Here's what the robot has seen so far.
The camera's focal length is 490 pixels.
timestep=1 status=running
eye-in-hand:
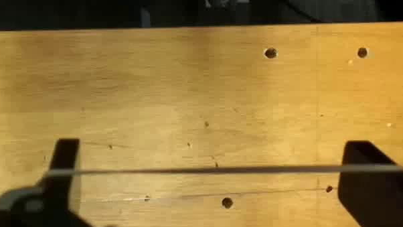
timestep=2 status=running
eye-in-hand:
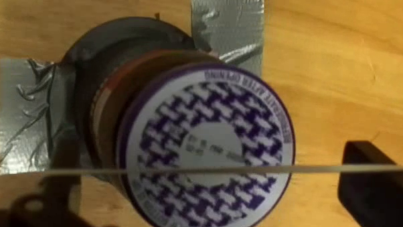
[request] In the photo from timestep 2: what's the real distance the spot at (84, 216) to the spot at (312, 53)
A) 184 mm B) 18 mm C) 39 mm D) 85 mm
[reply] A
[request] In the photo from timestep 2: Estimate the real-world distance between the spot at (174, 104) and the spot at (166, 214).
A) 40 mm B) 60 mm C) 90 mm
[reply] A
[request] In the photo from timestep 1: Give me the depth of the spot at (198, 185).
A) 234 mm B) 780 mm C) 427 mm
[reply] C
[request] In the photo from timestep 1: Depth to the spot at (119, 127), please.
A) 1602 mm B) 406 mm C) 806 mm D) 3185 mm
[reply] B
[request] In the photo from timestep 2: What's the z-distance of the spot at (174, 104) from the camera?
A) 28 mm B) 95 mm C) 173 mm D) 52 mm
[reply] C
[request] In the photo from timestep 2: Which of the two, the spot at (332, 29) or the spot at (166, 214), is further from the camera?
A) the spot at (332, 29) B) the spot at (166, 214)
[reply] A
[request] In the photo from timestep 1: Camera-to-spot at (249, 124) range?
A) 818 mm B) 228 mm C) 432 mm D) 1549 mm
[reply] C
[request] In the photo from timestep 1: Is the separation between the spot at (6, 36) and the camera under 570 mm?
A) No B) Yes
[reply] B
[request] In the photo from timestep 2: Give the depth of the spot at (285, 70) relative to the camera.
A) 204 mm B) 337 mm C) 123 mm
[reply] B
